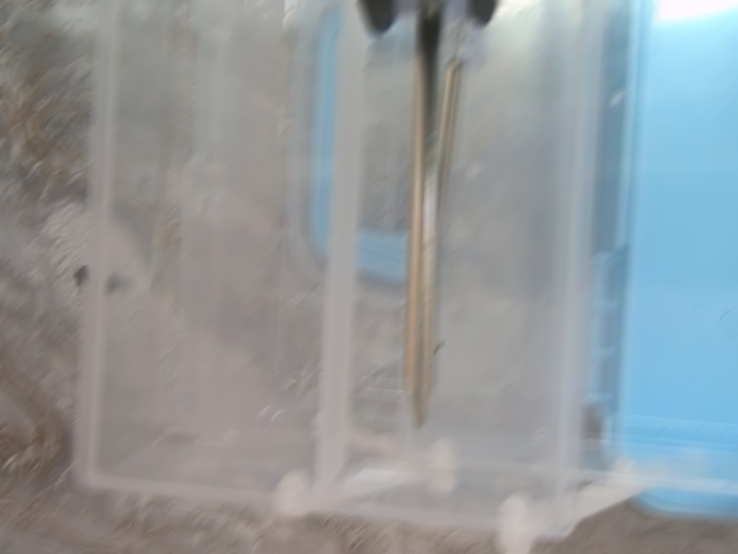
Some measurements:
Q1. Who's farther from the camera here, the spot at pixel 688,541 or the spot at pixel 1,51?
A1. the spot at pixel 1,51

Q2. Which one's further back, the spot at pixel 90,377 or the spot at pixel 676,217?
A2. the spot at pixel 90,377

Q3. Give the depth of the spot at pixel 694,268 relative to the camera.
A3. 21.0 cm

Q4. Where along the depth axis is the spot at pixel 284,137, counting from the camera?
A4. 25.7 cm

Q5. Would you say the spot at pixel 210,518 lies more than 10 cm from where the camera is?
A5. yes

